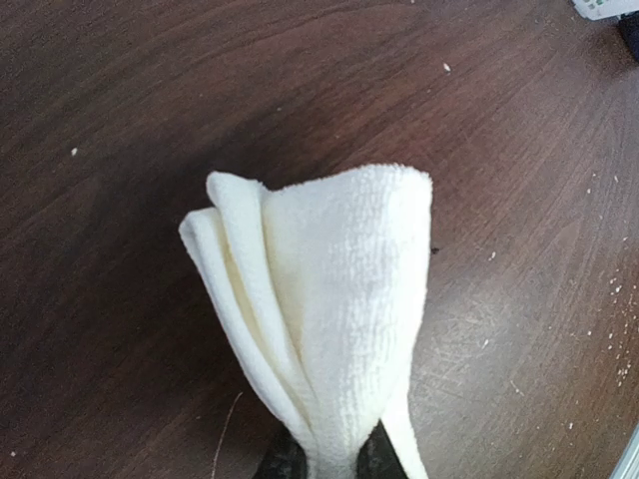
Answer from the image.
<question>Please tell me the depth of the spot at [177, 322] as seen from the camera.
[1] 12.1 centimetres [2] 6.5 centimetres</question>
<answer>1</answer>
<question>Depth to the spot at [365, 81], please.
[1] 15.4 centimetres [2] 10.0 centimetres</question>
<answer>1</answer>
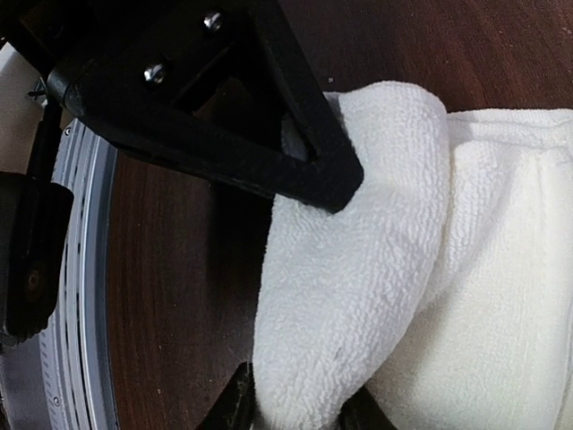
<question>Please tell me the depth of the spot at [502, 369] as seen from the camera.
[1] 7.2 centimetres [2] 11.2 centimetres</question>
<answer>1</answer>
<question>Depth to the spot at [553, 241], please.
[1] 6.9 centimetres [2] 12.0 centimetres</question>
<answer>1</answer>
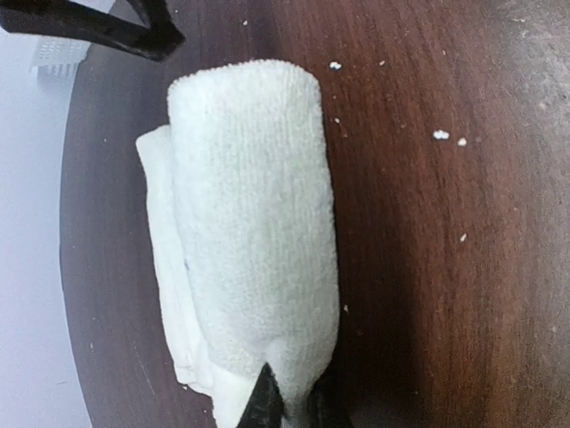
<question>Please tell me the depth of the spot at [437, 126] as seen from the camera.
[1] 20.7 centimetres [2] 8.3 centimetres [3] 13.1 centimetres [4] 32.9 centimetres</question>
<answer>2</answer>
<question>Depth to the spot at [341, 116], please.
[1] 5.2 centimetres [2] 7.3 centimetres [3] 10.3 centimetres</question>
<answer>3</answer>
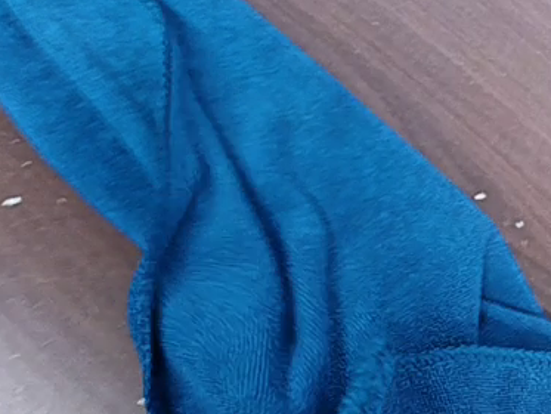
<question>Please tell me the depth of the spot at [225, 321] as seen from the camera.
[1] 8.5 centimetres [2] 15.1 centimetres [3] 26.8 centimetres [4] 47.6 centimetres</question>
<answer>2</answer>
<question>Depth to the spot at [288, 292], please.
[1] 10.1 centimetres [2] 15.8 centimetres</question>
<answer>2</answer>
